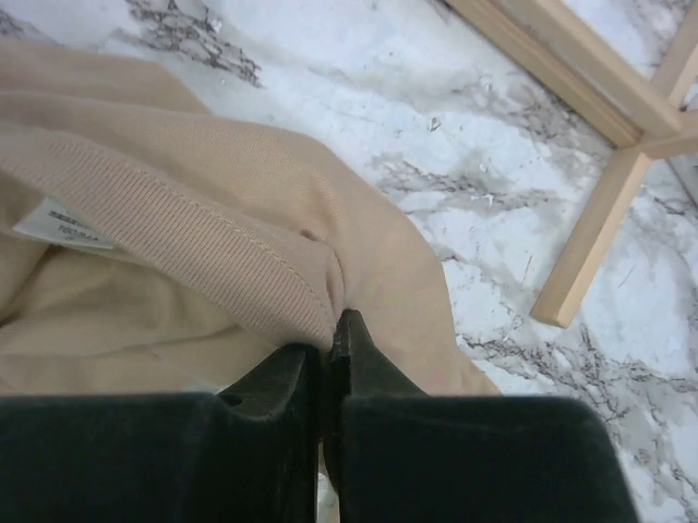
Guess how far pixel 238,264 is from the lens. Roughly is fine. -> Close to 4 inches.
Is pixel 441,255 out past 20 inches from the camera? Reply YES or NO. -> NO
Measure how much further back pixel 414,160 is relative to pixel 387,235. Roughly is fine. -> by 2 inches
